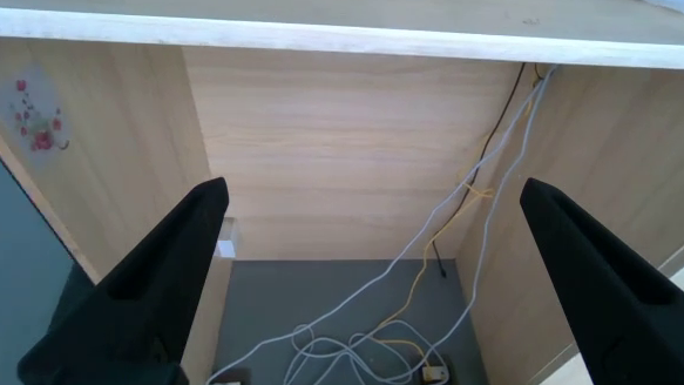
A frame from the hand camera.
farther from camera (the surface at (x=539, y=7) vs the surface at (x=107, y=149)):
surface at (x=107, y=149)
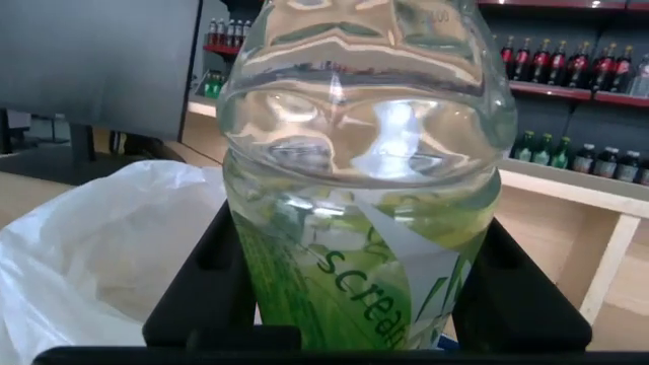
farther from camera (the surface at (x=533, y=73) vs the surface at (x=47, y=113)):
surface at (x=533, y=73)
